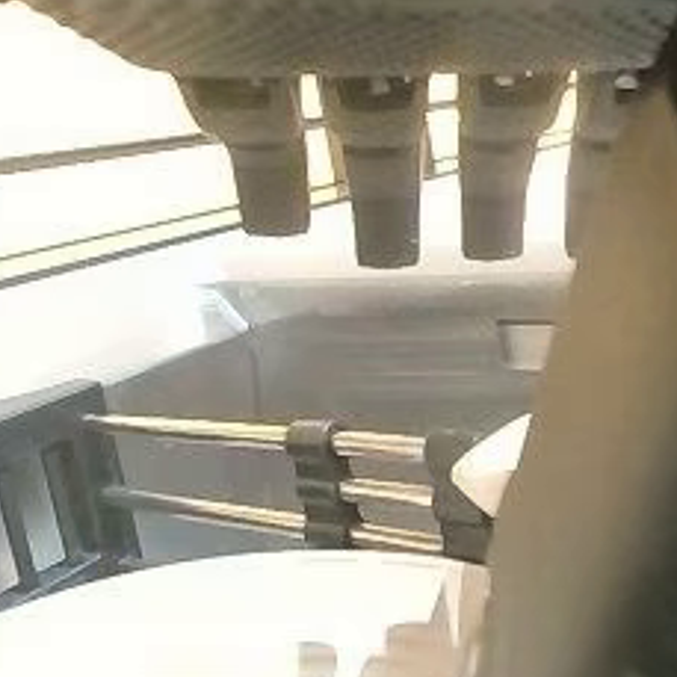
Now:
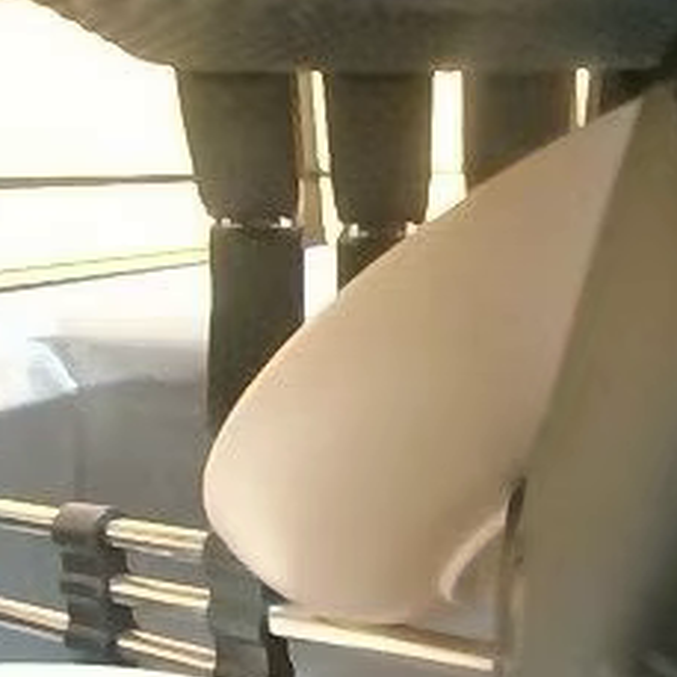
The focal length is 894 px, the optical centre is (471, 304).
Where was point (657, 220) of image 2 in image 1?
moved
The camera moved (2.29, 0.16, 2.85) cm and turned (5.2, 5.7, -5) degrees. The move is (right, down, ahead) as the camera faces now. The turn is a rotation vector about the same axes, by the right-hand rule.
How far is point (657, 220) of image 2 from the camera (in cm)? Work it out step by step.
In image 1: it moved, so can't triangulate
Depth ≈ 6.1 cm
